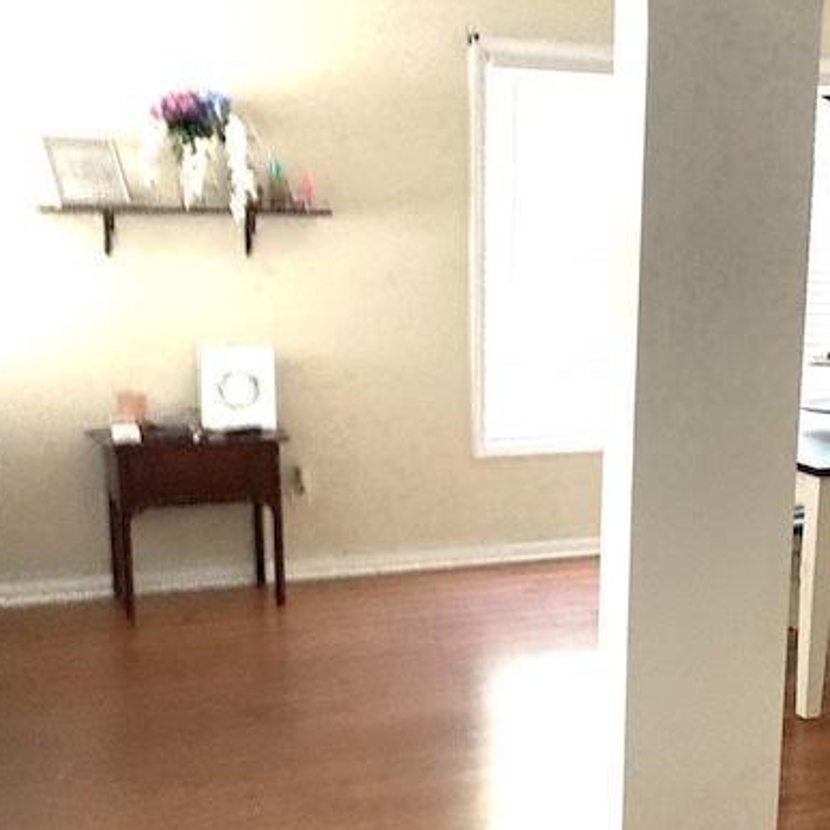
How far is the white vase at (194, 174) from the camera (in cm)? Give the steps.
Opposite edges: (197, 139), (189, 209)
True size ≈ 26.1 cm
Size in pixels = √((197 - 189)² + (209 - 139)²) = 70 px
Focal length ≈ 1440 px
Distance from the camera = focal length × true size / size in pixels = 1440 × 26.1 / 70 = 536.9 cm
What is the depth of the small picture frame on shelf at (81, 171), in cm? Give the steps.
Opposite edges: (49, 173), (125, 173)
True size ≈ 27.6 cm
Size in pixels = 125 - 49 = 76 px
Distance from the camera = focal length × true size / size in pixels = 1440 × 27.6 / 76 = 522.9 cm
